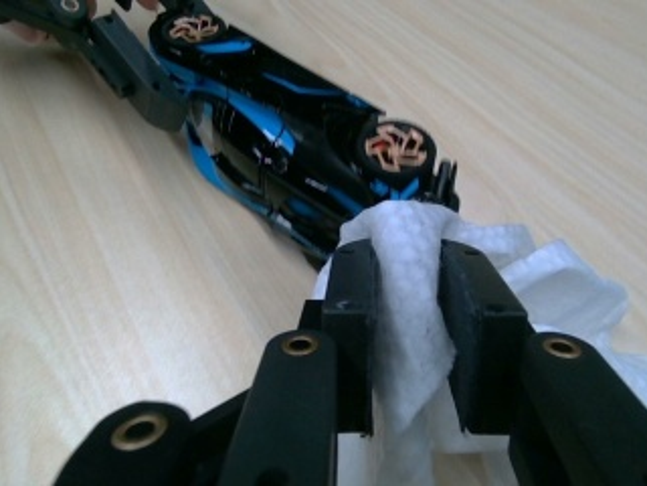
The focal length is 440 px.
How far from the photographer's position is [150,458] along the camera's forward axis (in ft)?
0.17

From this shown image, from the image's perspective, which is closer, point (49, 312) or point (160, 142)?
point (49, 312)

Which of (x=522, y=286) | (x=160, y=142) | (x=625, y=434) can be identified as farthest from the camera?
(x=160, y=142)

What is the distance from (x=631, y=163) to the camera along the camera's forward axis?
19.2 centimetres

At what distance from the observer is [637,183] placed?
0.604 ft

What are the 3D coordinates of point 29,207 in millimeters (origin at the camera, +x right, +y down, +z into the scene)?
(-128, -15, 202)

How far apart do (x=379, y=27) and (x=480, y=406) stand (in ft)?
0.84

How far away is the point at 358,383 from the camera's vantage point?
0.07 m

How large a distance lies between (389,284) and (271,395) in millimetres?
40

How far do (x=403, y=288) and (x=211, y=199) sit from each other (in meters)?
0.13

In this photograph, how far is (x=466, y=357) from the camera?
7.3 centimetres

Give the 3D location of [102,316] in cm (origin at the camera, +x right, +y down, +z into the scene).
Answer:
(-8.1, 2.7, 16.8)

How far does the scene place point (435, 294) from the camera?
0.295 feet

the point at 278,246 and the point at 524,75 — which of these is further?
the point at 524,75

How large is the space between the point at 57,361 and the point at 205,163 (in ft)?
0.31

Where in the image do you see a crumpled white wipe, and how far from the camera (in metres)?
[569,292], 0.112 metres

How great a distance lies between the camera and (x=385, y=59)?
25.0 cm

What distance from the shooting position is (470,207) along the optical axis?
184mm

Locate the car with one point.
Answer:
(286,142)
